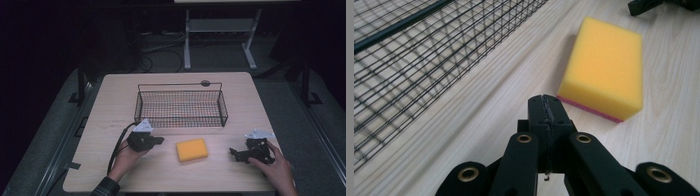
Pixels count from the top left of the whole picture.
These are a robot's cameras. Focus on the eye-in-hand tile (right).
### how wide the sponge located at (604, 68) is? (in cm) Round it. Just the number.
7

### What's the range from the camera to the sponge located at (604, 68)? (in cm) Round it. Just the number.
17

